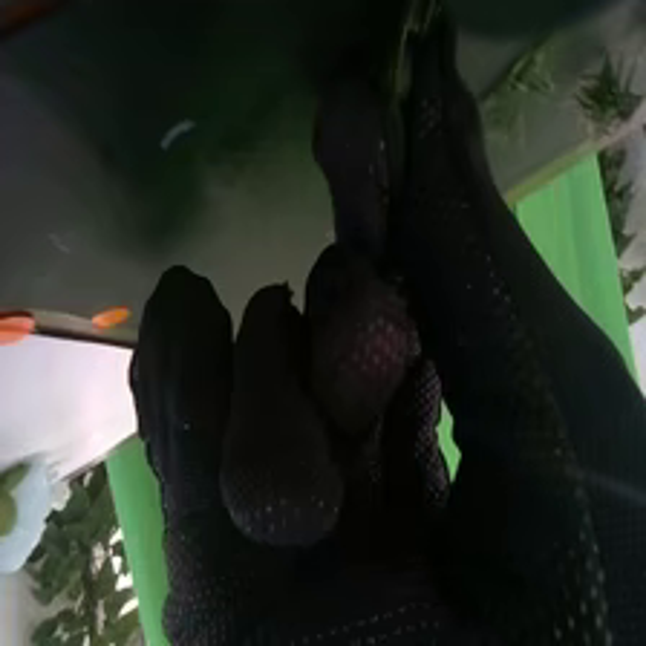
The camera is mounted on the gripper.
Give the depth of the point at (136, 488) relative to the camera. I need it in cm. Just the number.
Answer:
125.0
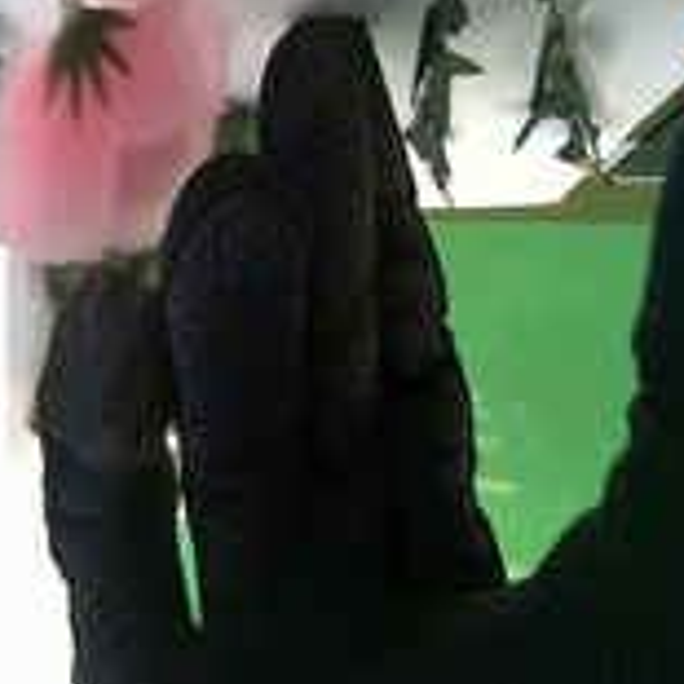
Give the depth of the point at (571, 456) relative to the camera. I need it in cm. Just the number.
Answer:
113.3
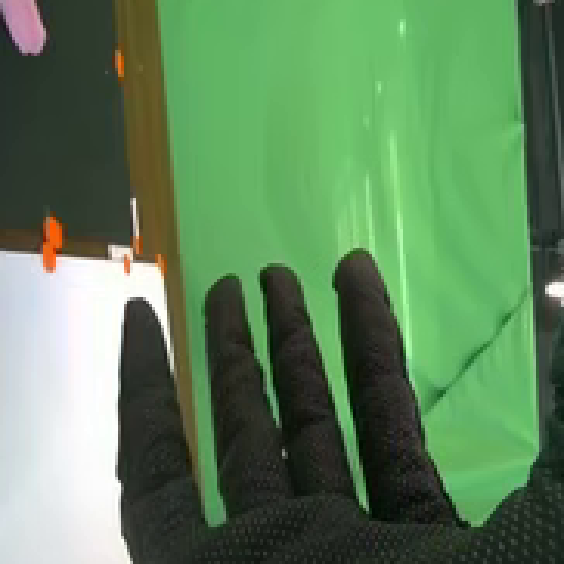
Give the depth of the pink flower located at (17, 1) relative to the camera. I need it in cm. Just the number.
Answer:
26.6
